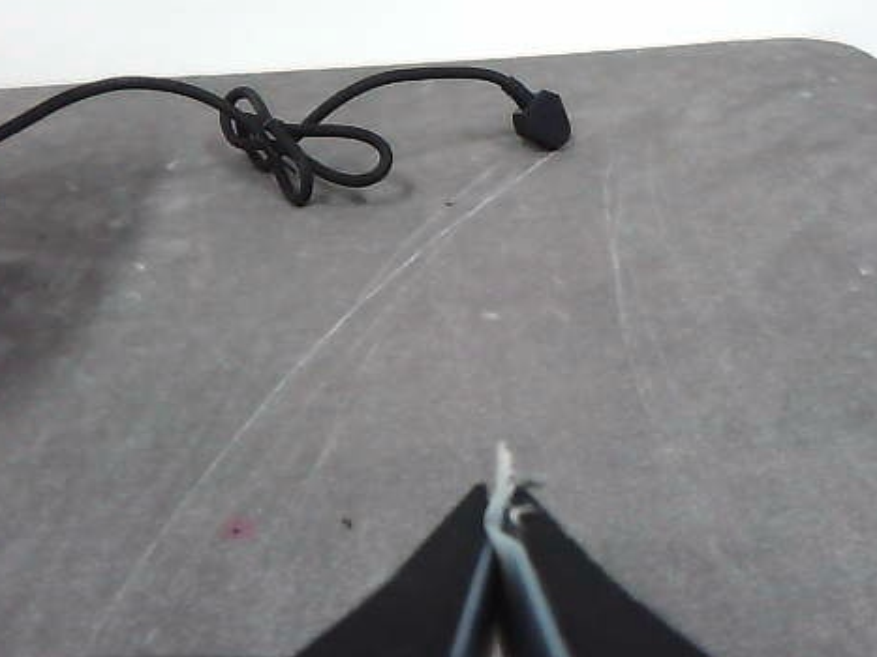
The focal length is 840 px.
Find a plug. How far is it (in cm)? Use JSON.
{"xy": [543, 122], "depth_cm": 55.0}
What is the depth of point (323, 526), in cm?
28.4
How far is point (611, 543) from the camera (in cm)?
27.5
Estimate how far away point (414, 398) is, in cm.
34.0
